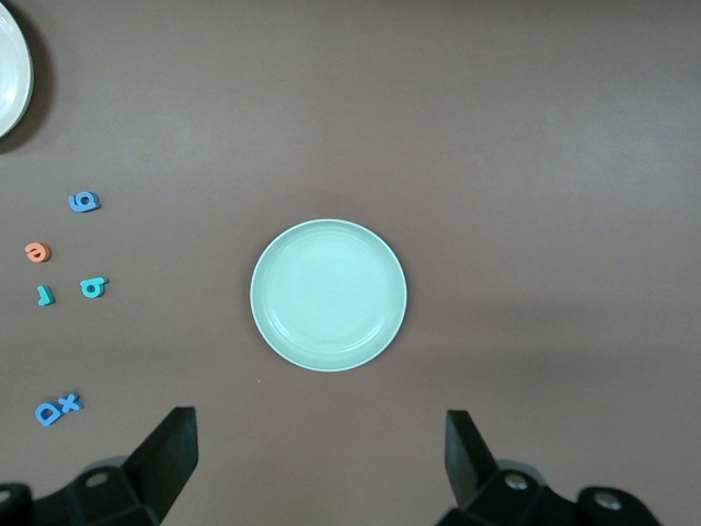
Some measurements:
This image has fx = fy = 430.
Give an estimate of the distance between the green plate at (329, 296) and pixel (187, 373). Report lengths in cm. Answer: 22.5 centimeters
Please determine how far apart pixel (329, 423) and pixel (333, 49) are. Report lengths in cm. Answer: 49.2 centimeters
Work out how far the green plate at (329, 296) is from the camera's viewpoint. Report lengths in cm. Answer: 56.0 centimeters
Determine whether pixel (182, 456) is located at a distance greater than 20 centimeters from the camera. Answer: no
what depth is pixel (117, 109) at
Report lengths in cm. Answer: 53.2 centimeters
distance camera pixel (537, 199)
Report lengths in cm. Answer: 54.5 centimeters
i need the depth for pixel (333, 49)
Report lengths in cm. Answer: 52.1 centimeters
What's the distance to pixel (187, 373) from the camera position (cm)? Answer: 58.1 centimeters
